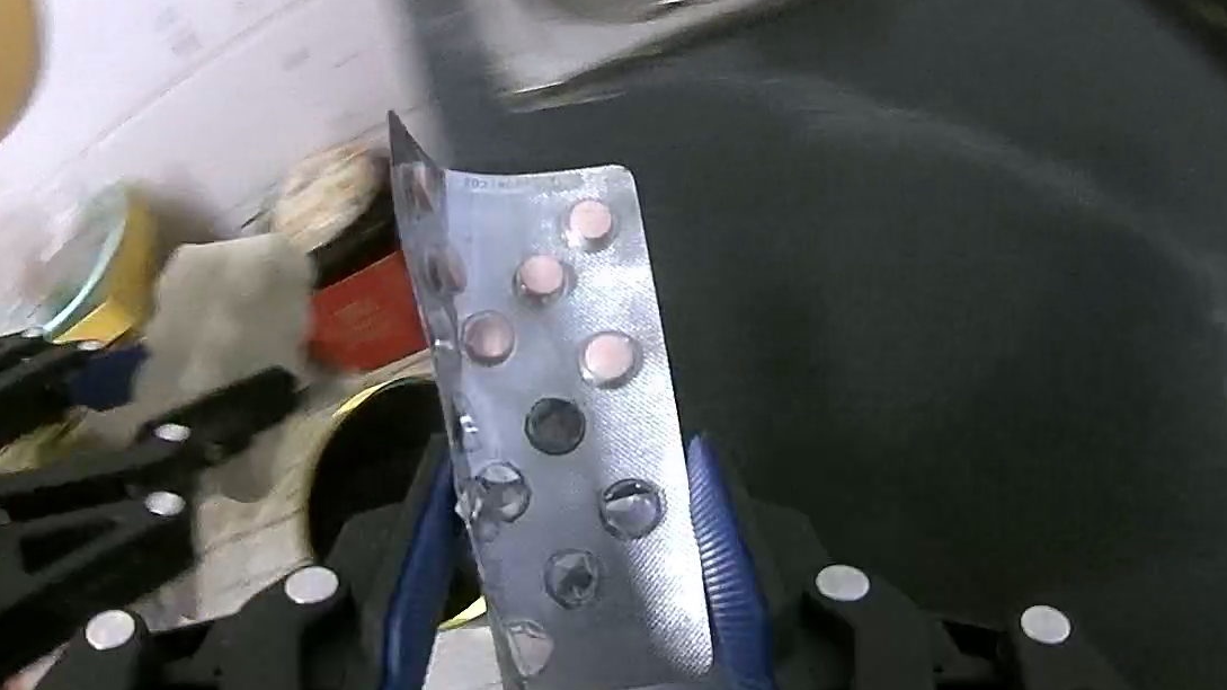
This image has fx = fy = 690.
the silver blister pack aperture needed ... 4.1 centimeters
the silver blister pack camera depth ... 12.5 centimeters
